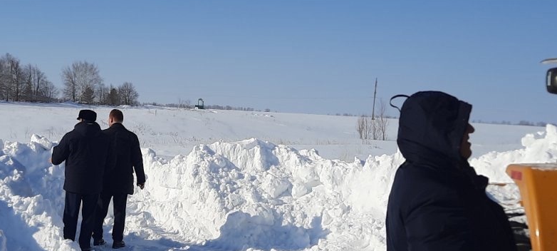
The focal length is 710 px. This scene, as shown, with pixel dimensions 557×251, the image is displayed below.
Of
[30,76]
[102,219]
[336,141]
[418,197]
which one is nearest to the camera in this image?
[418,197]

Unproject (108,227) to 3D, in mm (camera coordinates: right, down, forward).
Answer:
(-2372, 1422, 9741)

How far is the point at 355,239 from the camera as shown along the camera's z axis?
29.0ft

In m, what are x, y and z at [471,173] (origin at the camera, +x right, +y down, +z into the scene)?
(0.72, 0.18, 2.81)

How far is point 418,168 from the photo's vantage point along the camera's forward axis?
2.78m

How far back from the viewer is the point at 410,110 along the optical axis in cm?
281

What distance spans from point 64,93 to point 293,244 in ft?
208

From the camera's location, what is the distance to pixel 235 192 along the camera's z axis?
10.5 metres

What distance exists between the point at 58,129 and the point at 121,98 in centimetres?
3953

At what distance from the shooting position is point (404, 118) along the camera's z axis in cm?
282

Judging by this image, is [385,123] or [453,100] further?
[385,123]

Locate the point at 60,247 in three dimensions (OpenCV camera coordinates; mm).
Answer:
(-2063, 1161, 6540)

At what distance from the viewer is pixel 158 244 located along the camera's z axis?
356 inches

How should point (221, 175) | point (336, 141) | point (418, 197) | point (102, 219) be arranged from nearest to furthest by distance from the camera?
point (418, 197) < point (102, 219) < point (221, 175) < point (336, 141)

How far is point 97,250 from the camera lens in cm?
818

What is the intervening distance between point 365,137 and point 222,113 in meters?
16.9

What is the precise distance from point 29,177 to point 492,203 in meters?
8.09

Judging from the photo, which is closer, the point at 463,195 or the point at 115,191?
the point at 463,195

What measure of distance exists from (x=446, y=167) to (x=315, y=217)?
22.8 feet

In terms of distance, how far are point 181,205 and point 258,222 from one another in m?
1.69

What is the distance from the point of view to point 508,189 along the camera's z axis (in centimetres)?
491

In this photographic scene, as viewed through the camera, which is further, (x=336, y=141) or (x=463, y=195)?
(x=336, y=141)

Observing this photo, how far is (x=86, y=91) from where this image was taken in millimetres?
66305
